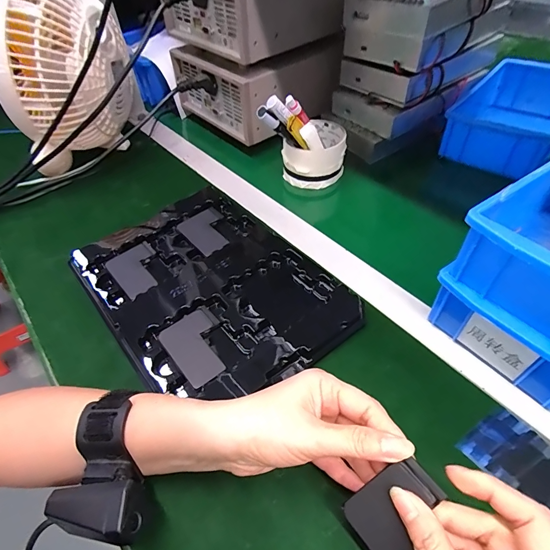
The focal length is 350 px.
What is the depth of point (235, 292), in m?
0.38
